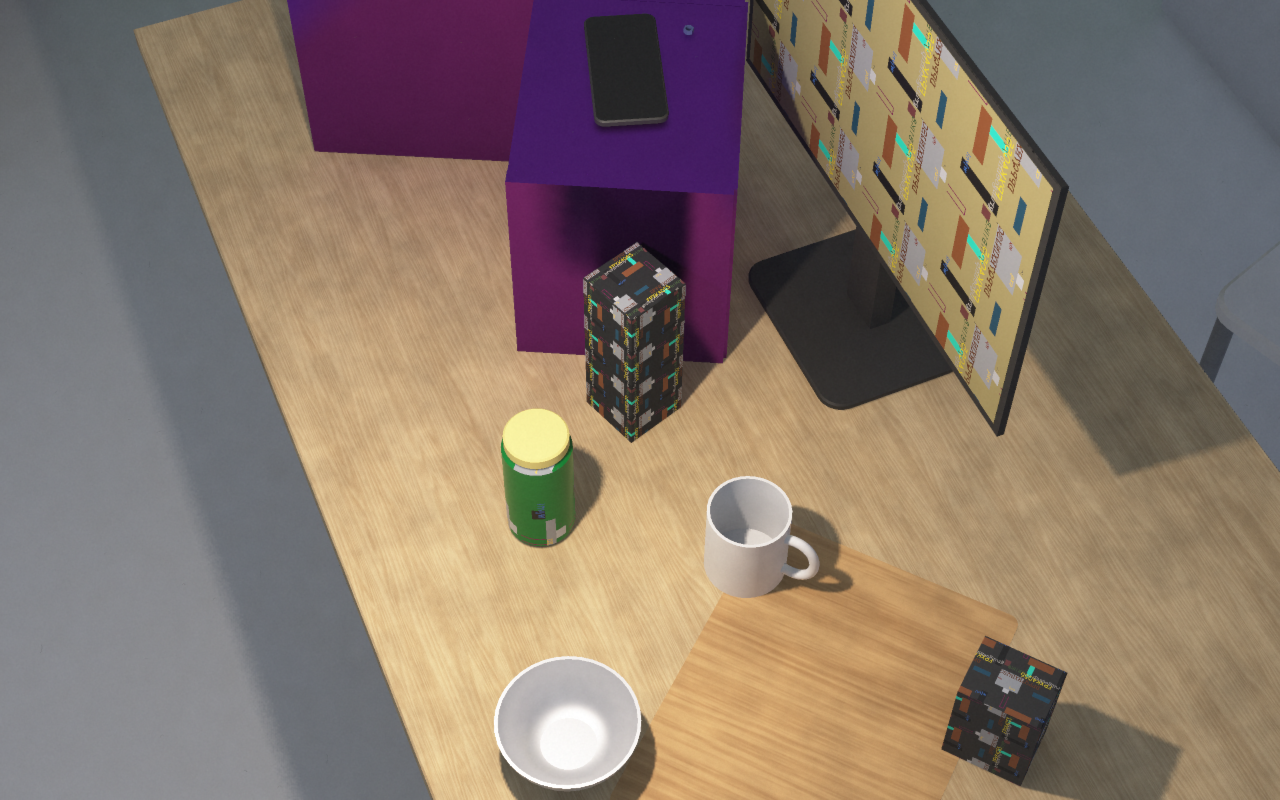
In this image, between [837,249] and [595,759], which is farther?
[837,249]

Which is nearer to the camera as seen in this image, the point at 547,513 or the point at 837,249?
the point at 547,513

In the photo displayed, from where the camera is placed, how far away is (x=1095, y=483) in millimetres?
2028

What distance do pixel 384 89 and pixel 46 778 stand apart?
1.143 m

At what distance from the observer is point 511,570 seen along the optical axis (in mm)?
1961

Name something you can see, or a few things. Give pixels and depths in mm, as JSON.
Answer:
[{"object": "jar", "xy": [538, 477], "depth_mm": 1874}]

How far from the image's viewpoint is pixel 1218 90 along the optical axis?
3540 mm

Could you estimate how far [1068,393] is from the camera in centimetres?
209.7

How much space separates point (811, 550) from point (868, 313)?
13.64 inches

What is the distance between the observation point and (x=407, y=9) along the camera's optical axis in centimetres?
211.3

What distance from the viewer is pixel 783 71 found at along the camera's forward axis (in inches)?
82.73

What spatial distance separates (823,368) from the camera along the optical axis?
210.3 centimetres

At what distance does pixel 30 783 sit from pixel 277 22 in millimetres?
1110

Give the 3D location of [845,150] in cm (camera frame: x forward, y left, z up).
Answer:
(201.1, -21.1, 25.6)

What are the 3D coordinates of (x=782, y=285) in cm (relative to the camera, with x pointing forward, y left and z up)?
(217.2, -15.8, 12.7)

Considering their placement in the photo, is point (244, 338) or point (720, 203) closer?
point (720, 203)

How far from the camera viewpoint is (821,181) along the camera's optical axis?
2280mm

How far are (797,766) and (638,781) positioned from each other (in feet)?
0.491
